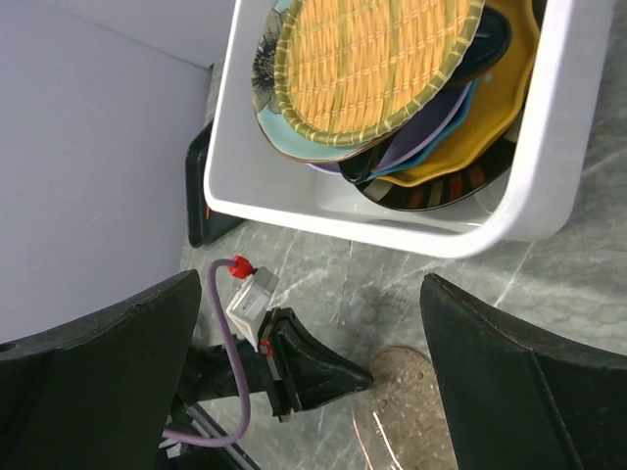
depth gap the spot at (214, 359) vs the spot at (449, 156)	7.3cm
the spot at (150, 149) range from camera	83.0cm
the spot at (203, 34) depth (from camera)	76.2cm
